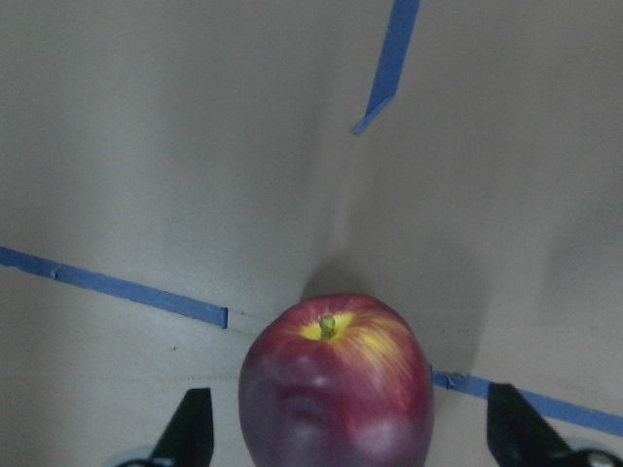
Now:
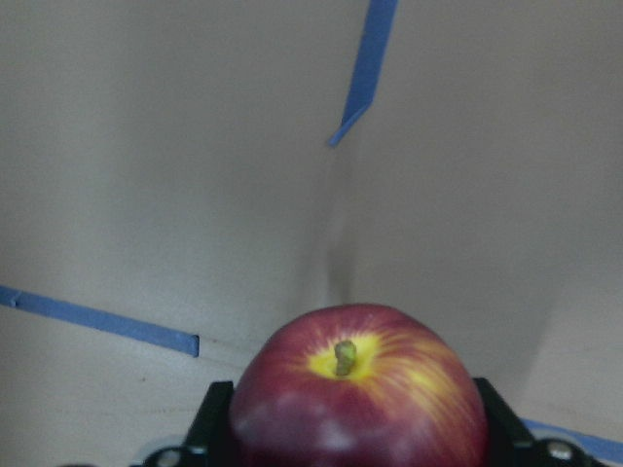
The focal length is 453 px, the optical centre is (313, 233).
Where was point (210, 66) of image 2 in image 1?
[245, 55]
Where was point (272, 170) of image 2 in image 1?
[300, 155]
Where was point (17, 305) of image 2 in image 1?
[56, 277]
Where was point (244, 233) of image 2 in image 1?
[273, 213]
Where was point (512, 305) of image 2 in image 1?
[523, 285]
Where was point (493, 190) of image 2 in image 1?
[508, 177]
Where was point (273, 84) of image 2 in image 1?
[303, 73]
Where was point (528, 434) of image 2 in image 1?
on the gripper
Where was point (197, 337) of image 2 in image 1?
[226, 309]
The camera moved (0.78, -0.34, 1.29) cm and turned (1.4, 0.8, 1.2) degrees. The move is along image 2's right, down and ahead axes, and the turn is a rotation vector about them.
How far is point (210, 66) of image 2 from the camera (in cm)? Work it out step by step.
In image 1: (245, 55)
Lens distortion: small
With the camera's turn undone = (245, 55) rotated by (-1.4, -0.8, -1.2) degrees = (236, 69)
Disparity in x = 236 − 210 = 26 px
Pixels from centre = 236 − 313 = -77 px
Depth = (focal length × move right − pixels from centre × move ahead) / disparity = (453 × 0.78 − (-77) × 1.29) / 26 = (353.34 − (-99.33)) / 26 = 452.67 / 26 = 17.4 cm
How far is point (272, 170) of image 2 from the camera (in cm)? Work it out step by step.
In image 1: (300, 155)
Lens distortion: small
With the camera's turn undone = (300, 155) rotated by (-1.4, -0.8, -1.2) degrees = (292, 167)
Disparity in x = 292 − 272 = 20 px
Pixels from centre = 292 − 313 = -21 px
Depth = (focal length × move right − pixels from centre × move ahead) / disparity = (453 × 0.78 − (-21) × 1.29) / 20 = (353.34 − (-27.09)) / 20 = 380.43 / 20 = 19.0 cm
